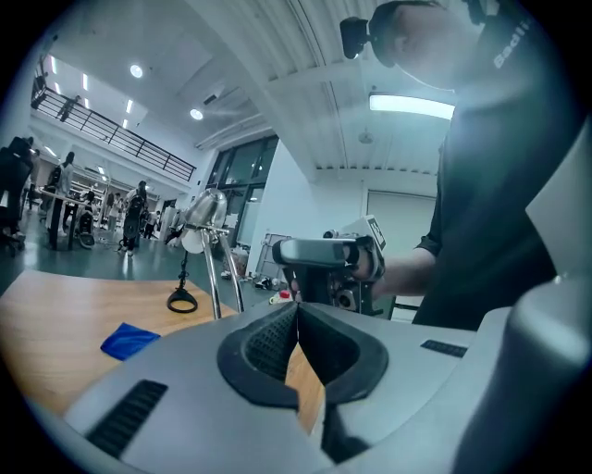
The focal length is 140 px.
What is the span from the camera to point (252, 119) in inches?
136.24

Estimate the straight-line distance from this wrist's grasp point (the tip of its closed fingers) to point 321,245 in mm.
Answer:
59

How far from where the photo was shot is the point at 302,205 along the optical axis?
288.0cm

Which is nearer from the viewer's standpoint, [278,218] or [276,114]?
[276,114]

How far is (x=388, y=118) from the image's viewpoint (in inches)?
49.78

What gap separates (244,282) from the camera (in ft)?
8.530

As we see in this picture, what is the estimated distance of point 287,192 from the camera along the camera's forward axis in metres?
3.039

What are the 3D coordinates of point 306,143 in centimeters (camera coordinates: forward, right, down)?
(210.5, 16.0, -153.9)

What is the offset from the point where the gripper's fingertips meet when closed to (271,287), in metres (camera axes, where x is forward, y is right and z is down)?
(2.388, -0.486, 0.919)

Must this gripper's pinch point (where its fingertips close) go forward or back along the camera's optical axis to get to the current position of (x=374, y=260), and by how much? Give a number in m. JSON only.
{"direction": "forward", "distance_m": 0.055}

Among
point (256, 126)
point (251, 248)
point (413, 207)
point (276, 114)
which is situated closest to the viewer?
point (276, 114)

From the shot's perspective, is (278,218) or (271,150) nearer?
(278,218)

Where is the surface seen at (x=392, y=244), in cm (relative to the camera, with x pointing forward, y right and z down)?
(230.5, 177.4, 17.6)

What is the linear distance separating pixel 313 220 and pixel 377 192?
4.785ft

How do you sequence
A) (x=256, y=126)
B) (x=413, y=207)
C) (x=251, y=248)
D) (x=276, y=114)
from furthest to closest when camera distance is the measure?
(x=256, y=126) → (x=251, y=248) → (x=413, y=207) → (x=276, y=114)

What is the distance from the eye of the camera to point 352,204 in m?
2.566

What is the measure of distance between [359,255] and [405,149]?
8.660 ft

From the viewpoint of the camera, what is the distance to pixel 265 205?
3.166 meters

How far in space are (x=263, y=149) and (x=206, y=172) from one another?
258.8 centimetres

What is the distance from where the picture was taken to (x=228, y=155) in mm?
4658

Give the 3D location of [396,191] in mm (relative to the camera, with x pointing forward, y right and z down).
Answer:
(2324, 1928, -862)

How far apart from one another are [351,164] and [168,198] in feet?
22.324

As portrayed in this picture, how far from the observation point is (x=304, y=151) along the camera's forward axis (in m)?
2.170

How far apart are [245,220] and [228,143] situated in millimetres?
3371

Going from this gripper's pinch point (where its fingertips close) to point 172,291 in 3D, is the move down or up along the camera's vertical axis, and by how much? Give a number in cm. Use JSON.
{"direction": "down", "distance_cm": 24.7}

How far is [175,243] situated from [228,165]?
3.256 meters

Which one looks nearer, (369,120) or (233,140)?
(369,120)
